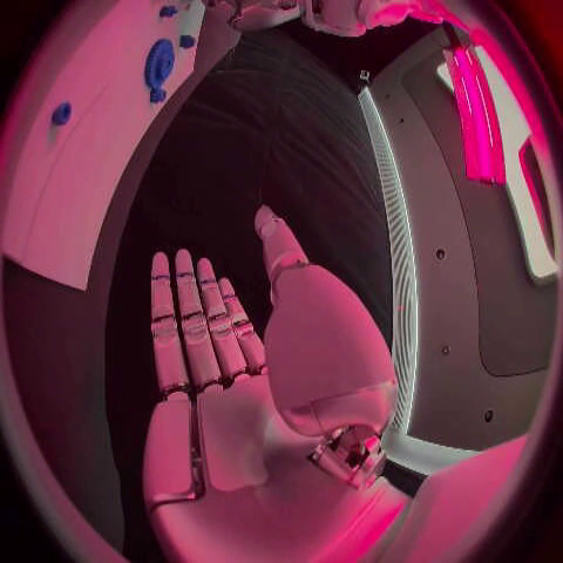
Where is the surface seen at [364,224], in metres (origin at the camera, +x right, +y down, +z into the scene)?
(0.615, -0.316, 0.991)

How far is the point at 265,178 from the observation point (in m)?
0.697

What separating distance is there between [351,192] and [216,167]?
0.889 meters

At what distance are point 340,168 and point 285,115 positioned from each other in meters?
0.488

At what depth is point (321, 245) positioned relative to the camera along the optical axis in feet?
2.591

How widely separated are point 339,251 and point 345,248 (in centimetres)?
5.9

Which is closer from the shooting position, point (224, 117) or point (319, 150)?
point (224, 117)

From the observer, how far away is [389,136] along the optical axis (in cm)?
129.8

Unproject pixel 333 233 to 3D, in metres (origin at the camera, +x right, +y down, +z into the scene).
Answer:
(0.319, -0.210, 0.842)

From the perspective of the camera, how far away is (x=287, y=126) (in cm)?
82.8

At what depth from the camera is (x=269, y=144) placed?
2.417ft

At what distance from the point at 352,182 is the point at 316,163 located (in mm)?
351

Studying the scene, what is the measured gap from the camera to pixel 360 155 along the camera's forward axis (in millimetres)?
1179

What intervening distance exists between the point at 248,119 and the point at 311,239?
0.653 m

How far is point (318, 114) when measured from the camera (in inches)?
39.84

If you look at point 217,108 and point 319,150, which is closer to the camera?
point 217,108

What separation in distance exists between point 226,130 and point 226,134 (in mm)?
24

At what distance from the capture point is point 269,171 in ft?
2.332

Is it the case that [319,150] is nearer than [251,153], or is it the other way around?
[251,153]

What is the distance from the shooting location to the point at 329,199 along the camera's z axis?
0.870 metres

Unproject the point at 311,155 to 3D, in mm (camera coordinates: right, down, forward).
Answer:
(219, -635, 871)
